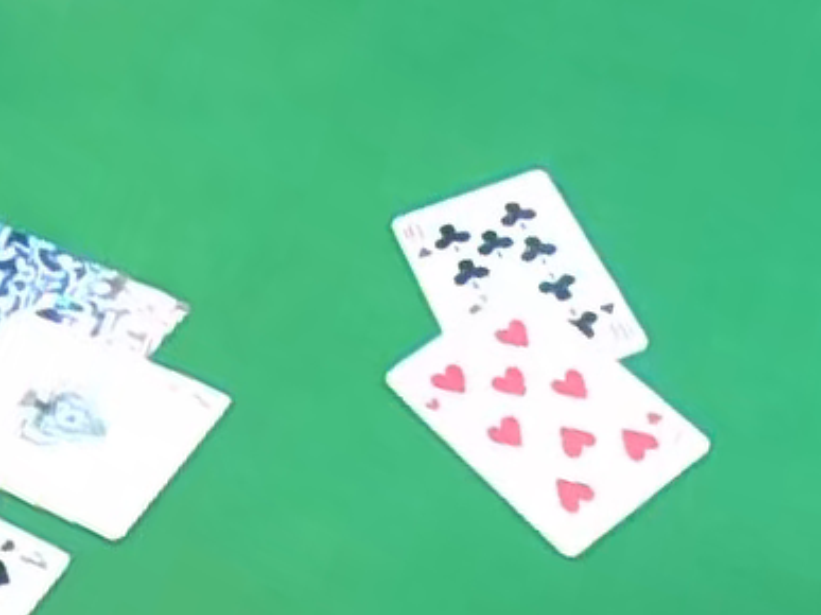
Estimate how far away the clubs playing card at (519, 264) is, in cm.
45.6
